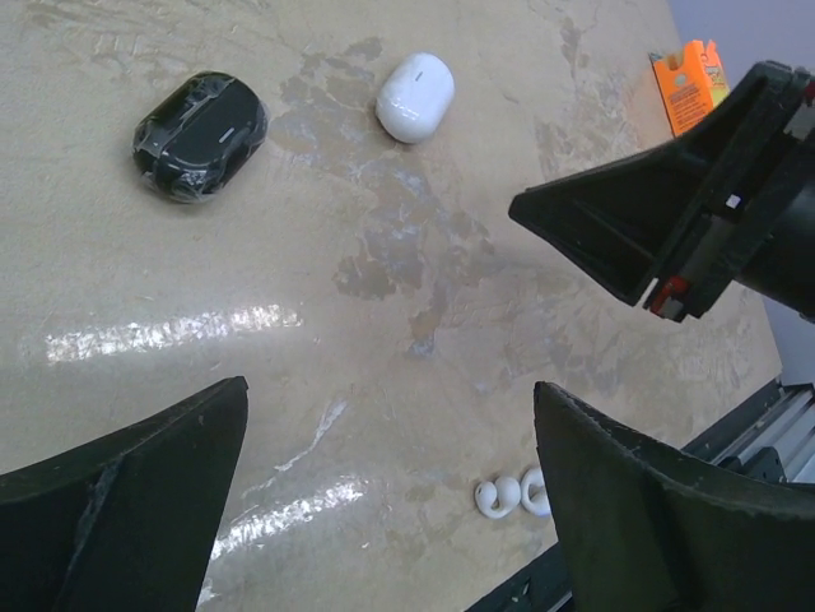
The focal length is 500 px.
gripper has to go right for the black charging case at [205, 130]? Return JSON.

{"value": false}

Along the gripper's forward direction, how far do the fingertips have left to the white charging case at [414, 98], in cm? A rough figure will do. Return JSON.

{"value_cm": 20}

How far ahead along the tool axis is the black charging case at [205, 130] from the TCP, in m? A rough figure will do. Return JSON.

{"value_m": 0.11}

